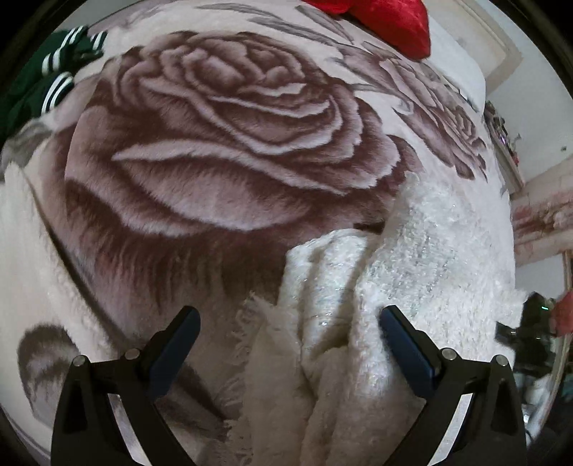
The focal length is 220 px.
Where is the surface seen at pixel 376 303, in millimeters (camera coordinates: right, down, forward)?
(50, 34, 116)

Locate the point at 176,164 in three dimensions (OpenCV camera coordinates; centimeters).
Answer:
(-8.8, -6.3, 14.7)

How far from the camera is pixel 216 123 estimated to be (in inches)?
6.59

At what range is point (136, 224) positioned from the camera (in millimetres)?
126

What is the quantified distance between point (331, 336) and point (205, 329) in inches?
3.20

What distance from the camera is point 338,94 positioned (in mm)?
241

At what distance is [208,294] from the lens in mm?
136

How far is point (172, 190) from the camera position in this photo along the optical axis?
0.142 meters

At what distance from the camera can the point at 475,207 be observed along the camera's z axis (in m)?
0.291

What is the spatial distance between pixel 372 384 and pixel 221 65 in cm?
32.7

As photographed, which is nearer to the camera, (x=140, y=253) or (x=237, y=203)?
(x=140, y=253)

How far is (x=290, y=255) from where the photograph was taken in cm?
15.7

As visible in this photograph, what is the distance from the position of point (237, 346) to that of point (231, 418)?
60 mm

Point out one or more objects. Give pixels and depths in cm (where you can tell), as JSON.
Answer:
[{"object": "rose-patterned blanket", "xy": [222, 151], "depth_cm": 16.4}, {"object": "red cloth", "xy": [390, 21]}, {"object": "white fluffy garment", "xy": [411, 258], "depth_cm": 12.6}]

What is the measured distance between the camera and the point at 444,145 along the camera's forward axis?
0.312 m

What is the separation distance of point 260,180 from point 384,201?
127mm

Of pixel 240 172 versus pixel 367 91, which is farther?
pixel 367 91
